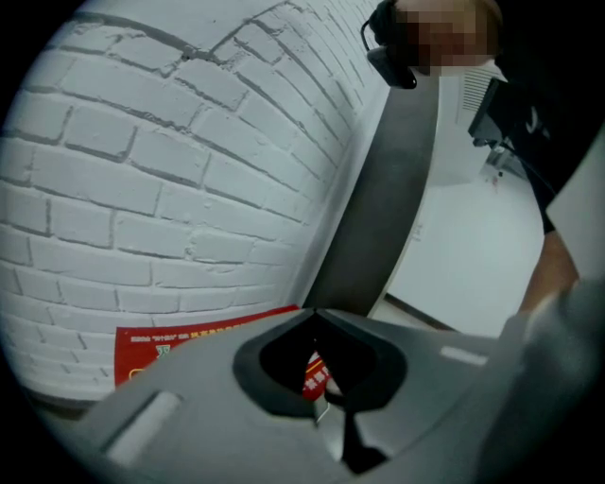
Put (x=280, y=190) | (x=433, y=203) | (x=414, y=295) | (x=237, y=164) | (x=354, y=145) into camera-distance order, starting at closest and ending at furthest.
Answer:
(x=237, y=164) → (x=280, y=190) → (x=354, y=145) → (x=414, y=295) → (x=433, y=203)

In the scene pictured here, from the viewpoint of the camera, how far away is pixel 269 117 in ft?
0.688

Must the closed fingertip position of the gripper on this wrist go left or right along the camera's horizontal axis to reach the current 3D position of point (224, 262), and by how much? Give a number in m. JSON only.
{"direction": "left", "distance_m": 0.165}

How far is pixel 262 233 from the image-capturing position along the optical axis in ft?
0.951

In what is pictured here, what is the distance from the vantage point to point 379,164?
414 millimetres

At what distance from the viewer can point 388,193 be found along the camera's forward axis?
0.388m

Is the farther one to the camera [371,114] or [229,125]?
[371,114]

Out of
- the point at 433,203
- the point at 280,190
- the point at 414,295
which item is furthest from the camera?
the point at 433,203

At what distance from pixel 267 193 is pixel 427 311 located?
1848mm

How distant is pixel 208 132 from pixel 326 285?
468mm

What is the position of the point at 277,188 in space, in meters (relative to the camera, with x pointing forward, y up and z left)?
(0.278, 0.103, 0.059)

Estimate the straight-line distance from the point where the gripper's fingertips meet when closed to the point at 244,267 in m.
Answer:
0.224

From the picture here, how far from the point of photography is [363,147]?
1.379 feet

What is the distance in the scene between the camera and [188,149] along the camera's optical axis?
15.0 cm

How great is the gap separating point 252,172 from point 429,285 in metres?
1.875

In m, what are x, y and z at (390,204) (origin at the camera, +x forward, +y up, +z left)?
(0.378, 0.101, -0.247)

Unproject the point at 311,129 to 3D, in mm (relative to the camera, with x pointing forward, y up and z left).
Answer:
(277, 248, -11)

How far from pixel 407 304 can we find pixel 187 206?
73.64 inches

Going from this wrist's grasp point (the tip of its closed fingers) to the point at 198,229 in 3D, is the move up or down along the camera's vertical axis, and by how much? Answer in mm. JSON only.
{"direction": "up", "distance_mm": 70}

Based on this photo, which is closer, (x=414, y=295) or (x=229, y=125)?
(x=229, y=125)

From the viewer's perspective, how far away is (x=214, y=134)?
166 millimetres

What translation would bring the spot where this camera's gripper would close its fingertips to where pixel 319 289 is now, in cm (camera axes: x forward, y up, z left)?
(34.3, -11.3, -3.7)

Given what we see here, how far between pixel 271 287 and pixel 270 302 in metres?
0.051

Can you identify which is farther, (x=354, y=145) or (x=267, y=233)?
(x=354, y=145)

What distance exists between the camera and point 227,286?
0.270 m

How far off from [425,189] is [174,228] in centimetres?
57.3

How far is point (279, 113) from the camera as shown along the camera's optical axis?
217 millimetres
